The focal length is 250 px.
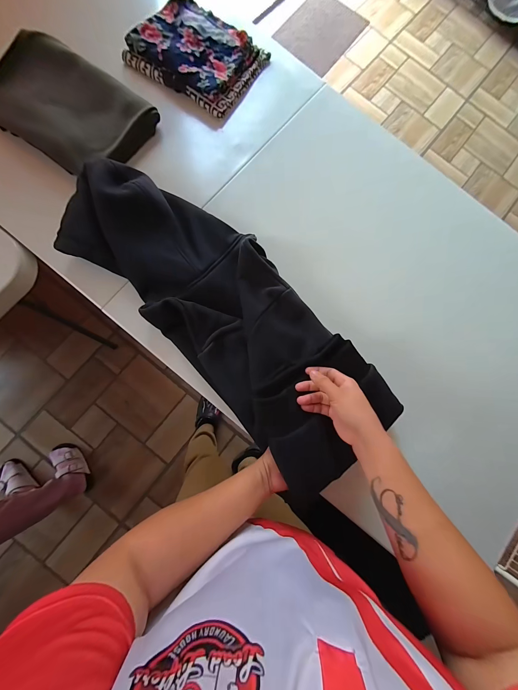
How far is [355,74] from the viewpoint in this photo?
4.963ft

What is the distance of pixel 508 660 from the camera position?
217 millimetres

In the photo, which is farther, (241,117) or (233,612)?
(241,117)

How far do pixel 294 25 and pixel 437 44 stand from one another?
0.908m

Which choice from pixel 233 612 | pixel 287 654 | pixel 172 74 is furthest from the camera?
pixel 172 74

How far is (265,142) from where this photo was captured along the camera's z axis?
590mm

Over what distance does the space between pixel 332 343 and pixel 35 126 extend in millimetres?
697

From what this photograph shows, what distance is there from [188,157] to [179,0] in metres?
0.364

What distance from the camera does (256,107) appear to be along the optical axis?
1.948 feet

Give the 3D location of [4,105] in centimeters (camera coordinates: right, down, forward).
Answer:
(-48.5, -45.8, 47.9)

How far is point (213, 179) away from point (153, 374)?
2.812 feet

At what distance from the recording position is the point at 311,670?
0.161 metres

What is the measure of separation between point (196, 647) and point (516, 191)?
232.9cm

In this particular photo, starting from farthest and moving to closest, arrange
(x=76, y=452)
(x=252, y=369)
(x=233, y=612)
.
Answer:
(x=76, y=452), (x=252, y=369), (x=233, y=612)

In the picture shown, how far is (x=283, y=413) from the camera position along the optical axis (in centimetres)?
39.1

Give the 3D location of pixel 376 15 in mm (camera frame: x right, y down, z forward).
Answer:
(759, -2124, 1613)

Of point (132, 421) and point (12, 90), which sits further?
point (132, 421)

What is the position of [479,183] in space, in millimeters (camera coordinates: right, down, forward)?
(1315, -965, 1494)

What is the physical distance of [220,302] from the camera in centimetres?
48.4

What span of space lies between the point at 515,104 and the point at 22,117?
2.557 m

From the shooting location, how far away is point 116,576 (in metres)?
0.245

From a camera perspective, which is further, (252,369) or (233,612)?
(252,369)

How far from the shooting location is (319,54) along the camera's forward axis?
153.6cm
